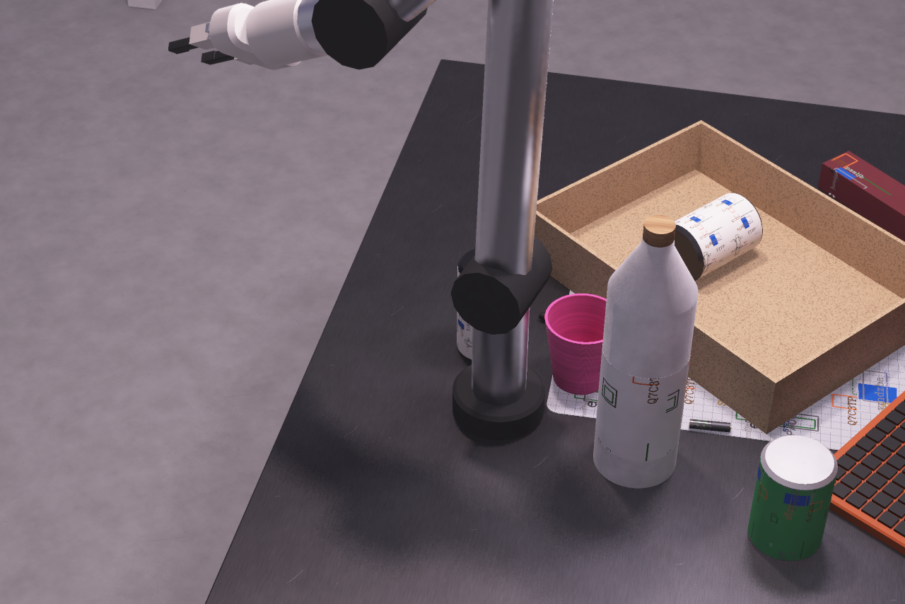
Query: Depth of the surface at x=894, y=252 from the viewer (feet)? Answer in JSON.
Result: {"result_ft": 6.2}
Query: Depth estimate for the can @ x=792, y=497, please. Use feet. Answer in JSON.
Result: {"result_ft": 5.1}
Query: What's the spatial distance between the can @ x=792, y=497 and the bottle @ x=645, y=361 (feet)? Answer in JSON.
Result: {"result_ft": 0.6}
Query: Work out how far the surface at x=768, y=463 is from the battery @ x=710, y=425. Use feet. Answer in JSON.
Result: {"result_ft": 0.6}
Query: Is the bottle @ x=645, y=361 less than 4 feet away from where the picture was taken? Answer in JSON.
Result: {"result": false}
Query: From the camera's point of view, is the surface at x=768, y=463 more than 3 feet away? Answer in JSON.
Result: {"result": true}
